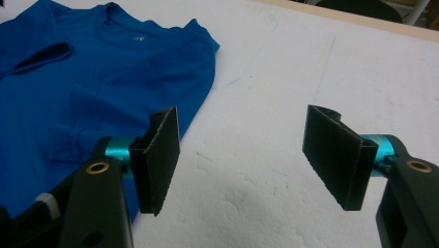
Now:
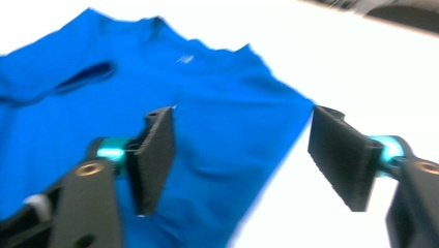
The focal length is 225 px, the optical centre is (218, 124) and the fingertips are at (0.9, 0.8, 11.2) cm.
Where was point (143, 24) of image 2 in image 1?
[98, 9]
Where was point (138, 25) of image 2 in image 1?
[93, 11]
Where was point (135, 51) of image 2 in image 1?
[91, 33]
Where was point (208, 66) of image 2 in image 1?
[161, 41]
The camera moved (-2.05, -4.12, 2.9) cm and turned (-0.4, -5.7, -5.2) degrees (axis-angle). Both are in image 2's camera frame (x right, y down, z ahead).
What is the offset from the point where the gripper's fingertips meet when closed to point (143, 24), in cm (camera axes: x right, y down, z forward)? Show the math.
Same point in image 1: (98, 9)
Lens distortion: small
Corrected for the turn = (98, 9) rotated by (0.4, 5.7, 5.2) degrees = (135, 3)
Parallax in y = 3 - 24 = -21 px
Pixels from centre = 3 - 124 = -121 px
Depth = (focal length * move down - pixels from centre * move ahead) / parallax = (225 * (-4.12) - (-121) * 2.9) / (-21) = (-927 - (-350.9)) / (-21) = -576.1 / (-21) = 27.4 cm
Right of the camera = (x - centre x) * depth / focal length = (143 - 218) * 27.4 / 225 = -9.1 cm
Down from the camera = (y - centre y) * depth / focal length = (24 - 124) * 27.4 / 225 = -12.2 cm
From the fingertips = (right, down, depth) - fingertips = (-9.1, -12.2, 27.4) - (0.9, 0.8, 11.2) = (-10.0, -13.0, 16.2) cm
Between the fingers? no
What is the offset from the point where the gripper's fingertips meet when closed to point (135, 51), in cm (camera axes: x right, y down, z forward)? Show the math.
Same point in image 1: (91, 33)
Lens distortion: small
Corrected for the turn = (91, 33) rotated by (0.4, 5.7, 5.2) degrees = (127, 26)
Parallax in y = 26 - 51 = -25 px
Pixels from centre = 26 - 124 = -98 px
Depth = (focal length * move down - pixels from centre * move ahead) / parallax = (225 * (-4.12) - (-98) * 2.9) / (-25) = (-927 - (-284.2)) / (-25) = -642.8 / (-25) = 25.7 cm
Right of the camera: about -9.6 cm
Down from the camera: about -8.5 cm
From the fingertips = (right, down, depth) - fingertips = (-9.6, -8.5, 25.7) - (0.9, 0.8, 11.2) = (-10.5, -9.3, 14.5) cm
Between the fingers? no
